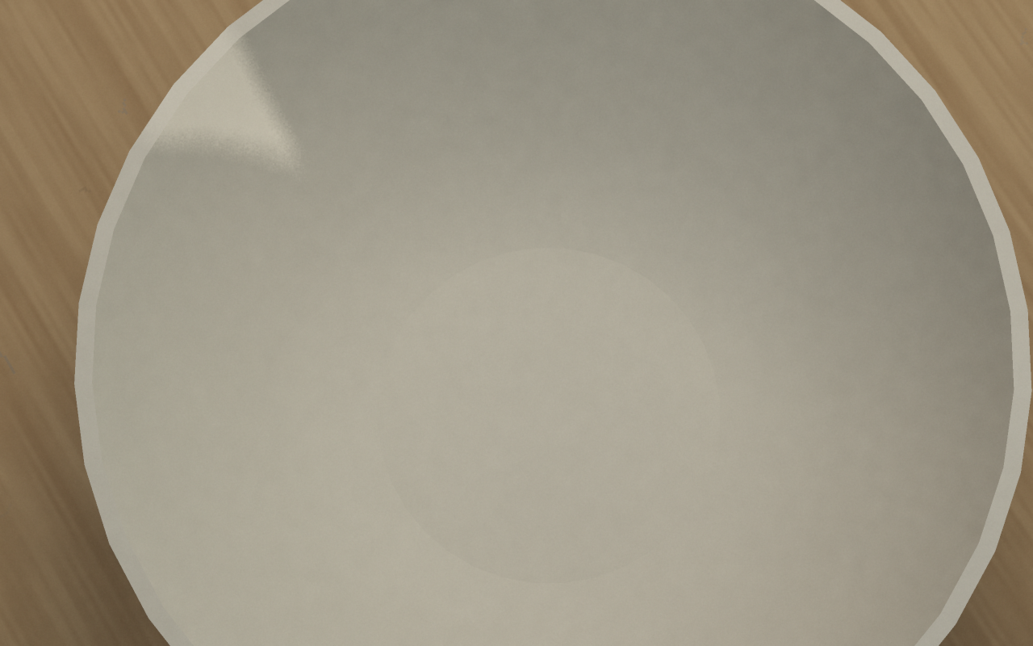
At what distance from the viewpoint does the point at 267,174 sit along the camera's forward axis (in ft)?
1.442

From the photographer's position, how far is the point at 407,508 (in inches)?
17.65

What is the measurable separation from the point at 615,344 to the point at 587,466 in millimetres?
25

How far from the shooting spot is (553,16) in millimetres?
442

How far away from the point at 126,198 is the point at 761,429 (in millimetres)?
129

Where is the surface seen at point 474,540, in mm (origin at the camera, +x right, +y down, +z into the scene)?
(-8, 41, 447)

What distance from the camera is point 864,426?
43.7 cm

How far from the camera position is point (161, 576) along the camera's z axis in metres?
0.398

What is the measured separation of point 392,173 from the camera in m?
0.454

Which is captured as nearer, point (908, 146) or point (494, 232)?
point (908, 146)

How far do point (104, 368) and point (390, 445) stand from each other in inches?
2.65

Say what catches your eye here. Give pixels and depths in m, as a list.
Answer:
- bowl (553,333): 0.457 m

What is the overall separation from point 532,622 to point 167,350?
8.5 centimetres

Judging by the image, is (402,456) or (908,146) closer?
(908,146)

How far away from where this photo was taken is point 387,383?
1.490ft

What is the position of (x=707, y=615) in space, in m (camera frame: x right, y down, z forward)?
(0.035, 0.054, 0.437)

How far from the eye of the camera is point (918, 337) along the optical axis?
0.429 metres
